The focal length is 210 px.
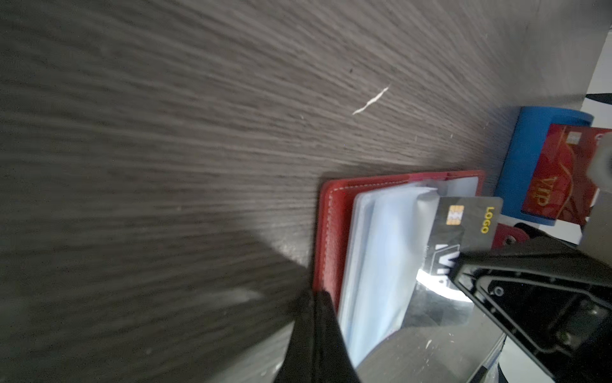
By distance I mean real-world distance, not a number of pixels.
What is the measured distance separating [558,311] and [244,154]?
180 millimetres

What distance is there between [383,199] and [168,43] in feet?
0.274

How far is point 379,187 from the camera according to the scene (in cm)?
9.8

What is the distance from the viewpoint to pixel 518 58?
0.578 feet

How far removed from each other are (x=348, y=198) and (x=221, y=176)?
0.166ft

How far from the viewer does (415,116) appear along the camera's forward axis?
107mm

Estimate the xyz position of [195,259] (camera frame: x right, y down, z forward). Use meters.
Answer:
(-0.033, 0.020, 0.062)

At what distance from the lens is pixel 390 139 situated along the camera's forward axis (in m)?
0.101

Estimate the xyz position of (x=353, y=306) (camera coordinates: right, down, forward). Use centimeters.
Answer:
(2.1, 5.1, 9.8)

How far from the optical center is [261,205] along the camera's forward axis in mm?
71

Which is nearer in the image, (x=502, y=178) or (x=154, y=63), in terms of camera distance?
(x=154, y=63)

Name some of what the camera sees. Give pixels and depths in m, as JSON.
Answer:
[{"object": "dark grey credit card", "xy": [464, 225], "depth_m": 0.123}, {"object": "red credit card", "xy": [559, 172], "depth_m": 0.202}, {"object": "blue stand", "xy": [520, 166], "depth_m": 0.211}]

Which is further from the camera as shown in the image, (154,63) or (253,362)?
(253,362)

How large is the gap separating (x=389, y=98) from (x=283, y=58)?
5.2 centimetres

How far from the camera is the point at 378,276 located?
10.0cm

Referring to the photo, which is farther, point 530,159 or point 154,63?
point 530,159

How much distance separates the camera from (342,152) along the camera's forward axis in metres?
0.085

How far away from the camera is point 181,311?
2.50 inches
